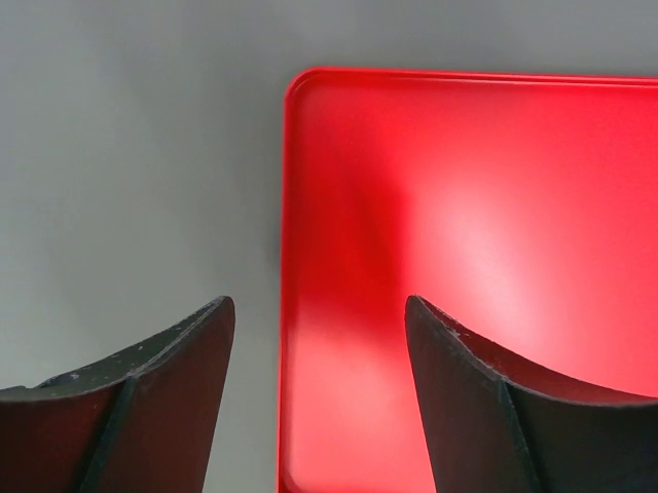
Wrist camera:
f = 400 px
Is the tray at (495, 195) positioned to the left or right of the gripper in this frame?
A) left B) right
B
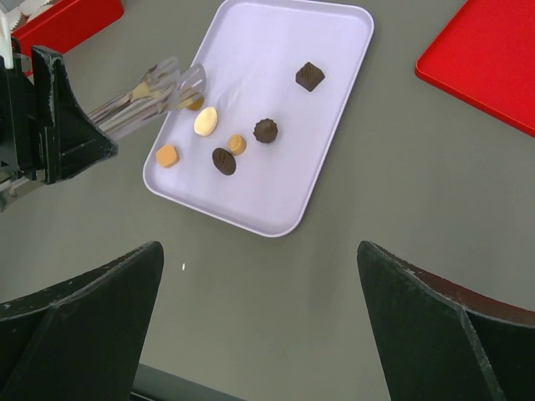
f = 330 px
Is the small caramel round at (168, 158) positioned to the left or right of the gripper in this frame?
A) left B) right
A
